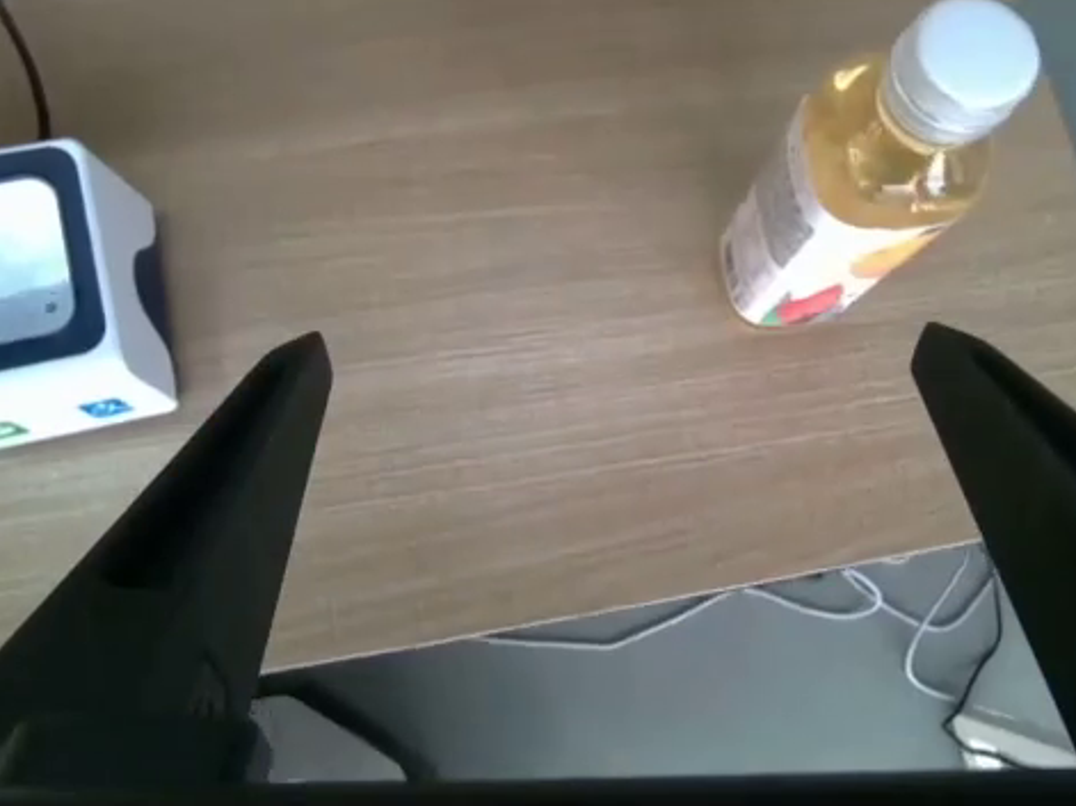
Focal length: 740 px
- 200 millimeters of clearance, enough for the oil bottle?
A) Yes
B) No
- A)
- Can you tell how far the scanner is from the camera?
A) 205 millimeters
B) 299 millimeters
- B)
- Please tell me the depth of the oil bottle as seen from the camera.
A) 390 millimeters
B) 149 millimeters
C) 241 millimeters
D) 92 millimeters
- C)
